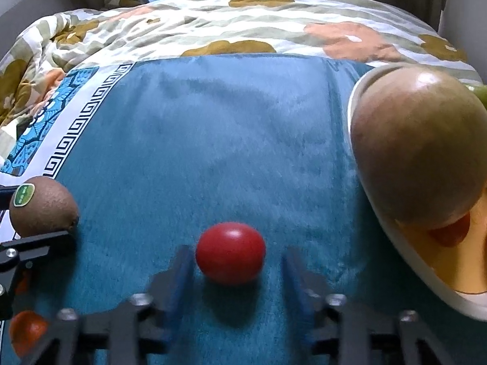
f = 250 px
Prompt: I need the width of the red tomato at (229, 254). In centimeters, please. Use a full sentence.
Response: To grasp the red tomato at (229, 254), the gripper must open about 3.1 cm.

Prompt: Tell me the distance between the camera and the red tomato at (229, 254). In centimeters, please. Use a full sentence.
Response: The camera's distance to the red tomato at (229, 254) comes out to 10.6 cm.

